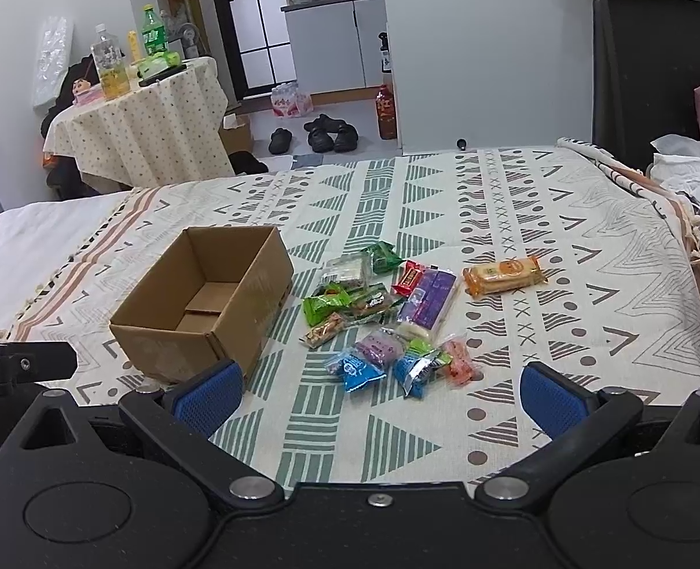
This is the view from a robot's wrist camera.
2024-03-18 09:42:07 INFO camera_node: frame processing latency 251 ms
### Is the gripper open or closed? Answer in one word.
Open

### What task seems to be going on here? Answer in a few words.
Packing small snacks into a box

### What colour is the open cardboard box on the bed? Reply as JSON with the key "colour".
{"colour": "brown"}

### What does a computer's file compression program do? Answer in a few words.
Makes files take up less space

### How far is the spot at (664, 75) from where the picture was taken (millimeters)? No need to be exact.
607 millimeters.

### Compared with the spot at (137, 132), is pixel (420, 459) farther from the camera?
No.

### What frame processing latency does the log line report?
The log line reports a frame processing latency of 251 ms.

